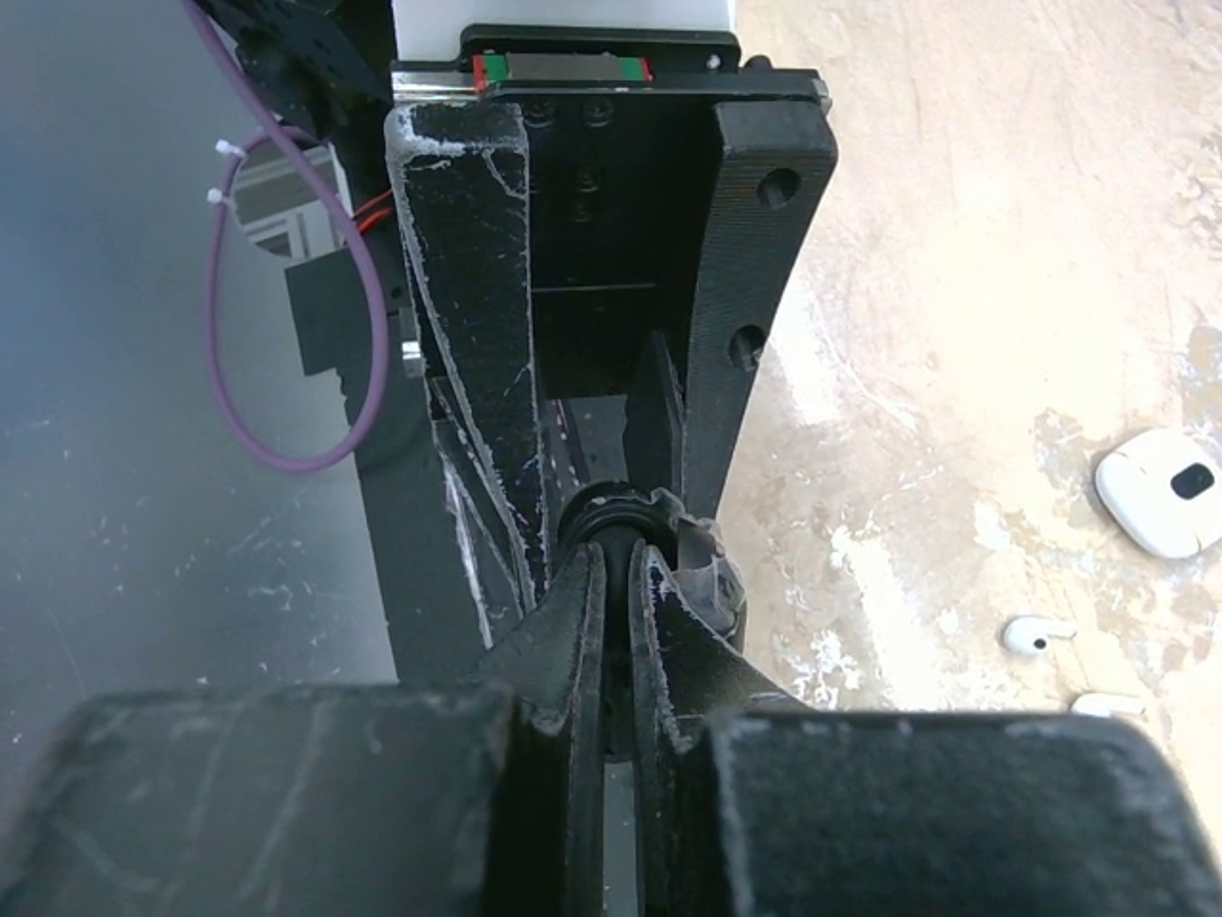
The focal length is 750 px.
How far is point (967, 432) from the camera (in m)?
0.357
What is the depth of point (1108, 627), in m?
0.332
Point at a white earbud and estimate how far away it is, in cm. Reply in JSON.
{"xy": [1028, 635], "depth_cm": 32.2}
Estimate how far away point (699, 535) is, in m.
0.144
